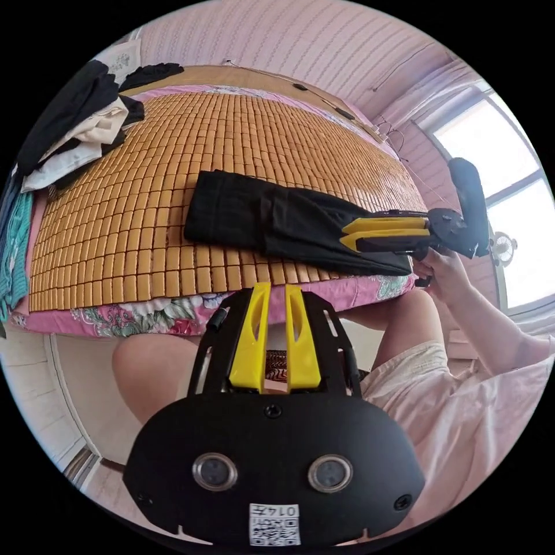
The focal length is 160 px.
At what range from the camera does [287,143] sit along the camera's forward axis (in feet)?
1.375

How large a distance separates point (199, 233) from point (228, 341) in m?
0.232

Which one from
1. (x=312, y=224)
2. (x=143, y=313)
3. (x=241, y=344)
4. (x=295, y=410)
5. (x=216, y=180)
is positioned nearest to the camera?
(x=295, y=410)

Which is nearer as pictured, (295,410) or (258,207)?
(295,410)

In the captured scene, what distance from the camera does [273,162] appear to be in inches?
14.72

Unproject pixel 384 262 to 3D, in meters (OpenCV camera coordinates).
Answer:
(0.313, -0.058, 0.424)

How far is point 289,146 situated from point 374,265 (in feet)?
1.499

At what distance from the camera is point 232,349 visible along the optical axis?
0.072 metres

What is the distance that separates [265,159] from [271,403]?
49.2cm

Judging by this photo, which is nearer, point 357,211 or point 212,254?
point 212,254

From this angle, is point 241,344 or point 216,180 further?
point 216,180

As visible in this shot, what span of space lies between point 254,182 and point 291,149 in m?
0.255

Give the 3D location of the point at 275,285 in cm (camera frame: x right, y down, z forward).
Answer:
(-0.8, 0.5, 29.2)

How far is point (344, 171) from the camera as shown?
0.482 m

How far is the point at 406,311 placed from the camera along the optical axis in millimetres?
458

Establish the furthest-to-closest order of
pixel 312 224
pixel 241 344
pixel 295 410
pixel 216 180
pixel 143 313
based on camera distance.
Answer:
1. pixel 312 224
2. pixel 216 180
3. pixel 143 313
4. pixel 241 344
5. pixel 295 410

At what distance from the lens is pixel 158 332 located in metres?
0.234

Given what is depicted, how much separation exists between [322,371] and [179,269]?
263 millimetres

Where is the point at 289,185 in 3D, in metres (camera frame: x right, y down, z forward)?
(0.024, -0.244, 0.369)

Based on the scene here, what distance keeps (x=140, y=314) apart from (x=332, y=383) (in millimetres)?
296

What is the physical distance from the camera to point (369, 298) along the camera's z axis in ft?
1.372

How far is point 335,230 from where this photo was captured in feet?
1.207

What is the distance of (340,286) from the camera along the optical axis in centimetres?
35.6
